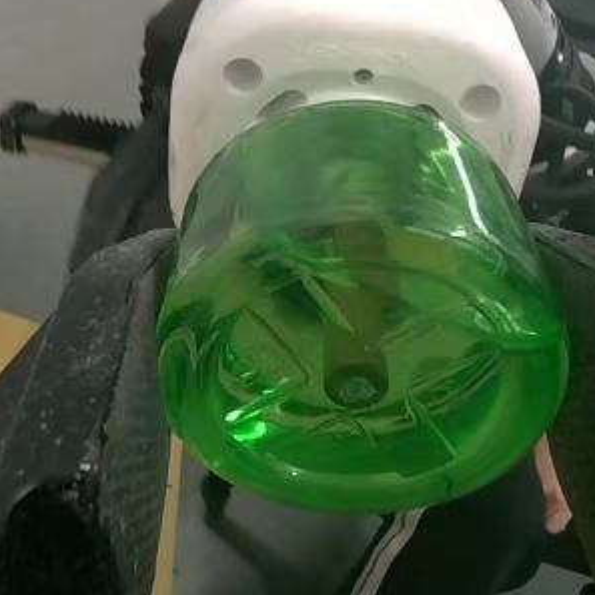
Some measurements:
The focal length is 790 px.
Across, is the green bottle bigger than 60 millimetres?
no
